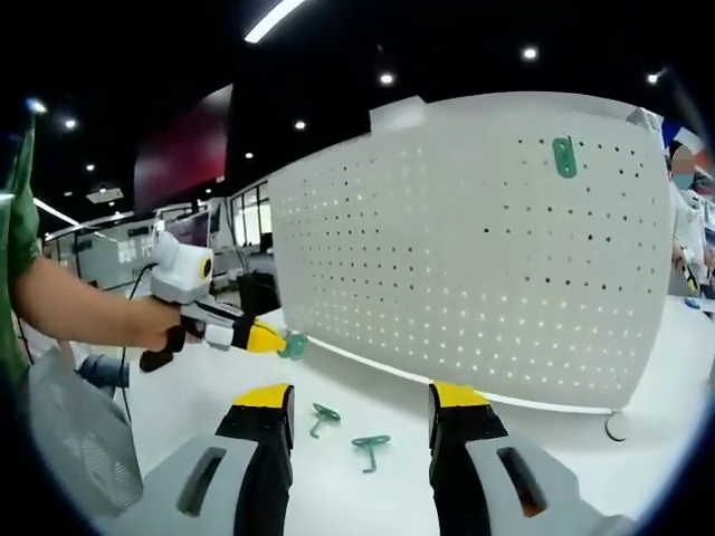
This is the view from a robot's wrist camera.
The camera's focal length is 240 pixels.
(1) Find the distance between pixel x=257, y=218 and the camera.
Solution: approx. 5750 millimetres
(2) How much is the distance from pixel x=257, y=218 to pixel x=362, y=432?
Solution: approx. 6401 millimetres
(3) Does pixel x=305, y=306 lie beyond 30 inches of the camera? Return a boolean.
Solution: false
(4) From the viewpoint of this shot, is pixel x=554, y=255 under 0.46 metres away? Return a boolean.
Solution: true
